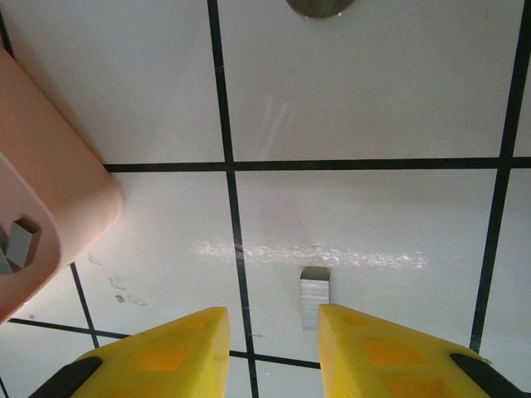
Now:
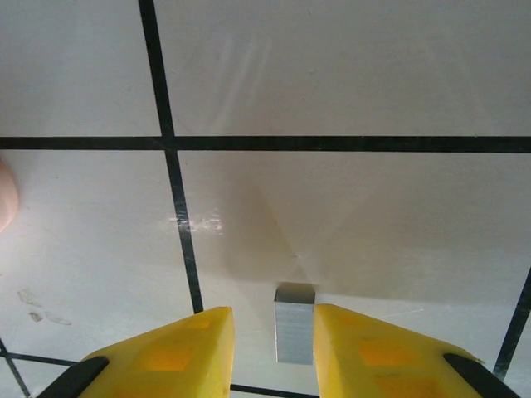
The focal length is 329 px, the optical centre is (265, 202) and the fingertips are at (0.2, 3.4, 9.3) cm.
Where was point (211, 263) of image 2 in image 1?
[255, 252]
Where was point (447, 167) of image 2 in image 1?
[416, 179]
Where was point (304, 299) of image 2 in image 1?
[322, 277]
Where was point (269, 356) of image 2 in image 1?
[296, 328]
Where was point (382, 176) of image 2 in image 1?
[372, 186]
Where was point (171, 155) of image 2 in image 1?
[230, 174]
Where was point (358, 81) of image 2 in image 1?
[352, 125]
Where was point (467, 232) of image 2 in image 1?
[435, 226]
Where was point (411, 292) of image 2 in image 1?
[400, 272]
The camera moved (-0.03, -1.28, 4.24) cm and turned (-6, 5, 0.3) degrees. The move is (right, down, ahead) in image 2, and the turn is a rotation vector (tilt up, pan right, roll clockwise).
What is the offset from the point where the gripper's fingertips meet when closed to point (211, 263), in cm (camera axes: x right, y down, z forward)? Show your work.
Match in image 1: (255, 252)
Lens distortion: small
Without the rotation = (255, 252) rotated by (6, -5, -0.3) degrees = (227, 217)
Shift in y = 217 − 263 = -46 px
Pixels from centre = 217 − 202 = 15 px
Depth = (focal length × move down − pixels from centre × move ahead) ÷ shift = (329 × (-1.28) − 15 × 4.24) ÷ (-46) = (-421.12 − 63.6) ÷ (-46) = -484.72 ÷ (-46) = 10.5 cm
Right of the camera = (x − centre x) × depth ÷ focal length = (211 − 265) × 10.5 ÷ 329 = -1.7 cm
Down from the camera = (y − centre y) × depth ÷ focal length = (263 − 202) × 10.5 ÷ 329 = 1.9 cm
From the fingertips = (right, down, depth) − fingertips = (-1.7, 1.9, 10.5) − (0.2, 3.4, 9.3) = (-1.9, -1.5, 1.2) cm
Would the fingertips close on that exact spot? no
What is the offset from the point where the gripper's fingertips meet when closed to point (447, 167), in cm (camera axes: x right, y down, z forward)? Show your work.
Match in image 1: (416, 179)
Lens distortion: small
Without the rotation = (416, 179) rotated by (6, -5, -0.3) degrees = (384, 145)
Shift in x = 384 − 447 = -63 px
Pixels from centre = 384 − 265 = 119 px
Depth = (focal length × move right − pixels from centre × move ahead) ÷ shift = (329 × (-0.03) − 119 × 4.24) ÷ (-63) = (-9.87 − 504.56) ÷ (-63) = -514.43 ÷ (-63) = 8.2 cm
Right of the camera = (x − centre x) × depth ÷ focal length = (447 − 265) × 8.2 ÷ 329 = 4.5 cm
Down from the camera = (y − centre y) × depth ÷ focal length = (167 − 202) × 8.2 ÷ 329 = -0.9 cm
From the fingertips = (right, down, depth) − fingertips = (4.5, -0.9, 8.2) − (0.2, 3.4, 9.3) = (4.3, -4.3, -1.1) cm
Would the fingertips close on that exact spot? no
